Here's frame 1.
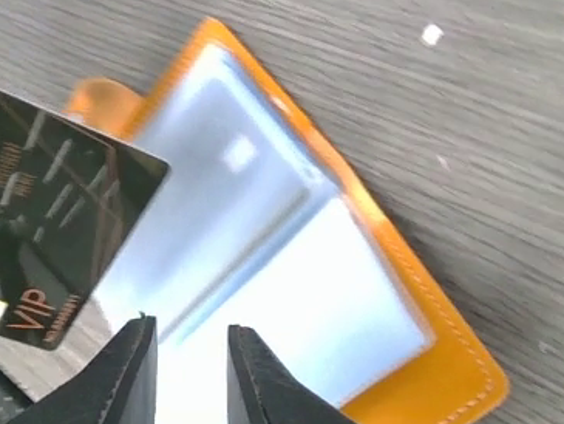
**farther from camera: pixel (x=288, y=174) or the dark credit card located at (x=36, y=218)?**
Pixel (x=288, y=174).

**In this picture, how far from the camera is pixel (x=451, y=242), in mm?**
Approximately 197 mm.

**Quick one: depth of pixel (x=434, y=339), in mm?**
Approximately 178 mm.

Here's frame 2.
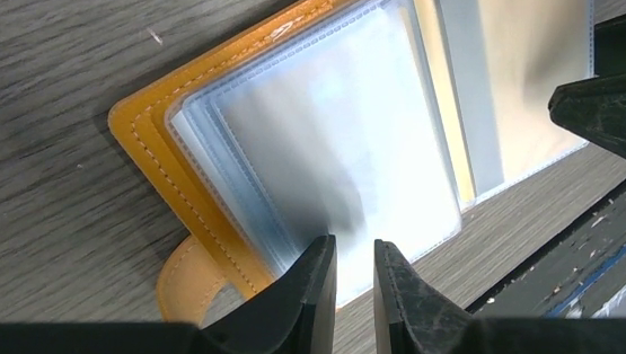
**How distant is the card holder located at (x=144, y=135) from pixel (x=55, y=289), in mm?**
Approximately 44 mm.

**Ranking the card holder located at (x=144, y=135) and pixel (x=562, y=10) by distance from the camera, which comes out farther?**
Pixel (x=562, y=10).

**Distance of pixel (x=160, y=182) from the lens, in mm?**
Approximately 119 mm.

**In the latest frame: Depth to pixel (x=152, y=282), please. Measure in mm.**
Approximately 135 mm.

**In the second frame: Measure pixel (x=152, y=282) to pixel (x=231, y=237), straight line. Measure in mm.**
Approximately 24 mm.

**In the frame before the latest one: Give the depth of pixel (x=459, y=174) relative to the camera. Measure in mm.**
Approximately 197 mm.

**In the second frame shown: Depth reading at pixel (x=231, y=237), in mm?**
Approximately 135 mm.

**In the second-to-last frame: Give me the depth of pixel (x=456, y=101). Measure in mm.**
Approximately 199 mm.

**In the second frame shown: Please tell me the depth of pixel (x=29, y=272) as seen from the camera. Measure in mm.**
Approximately 117 mm.

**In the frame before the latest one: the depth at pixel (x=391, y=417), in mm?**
Approximately 184 mm.

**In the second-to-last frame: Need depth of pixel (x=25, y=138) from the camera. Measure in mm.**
Approximately 161 mm.

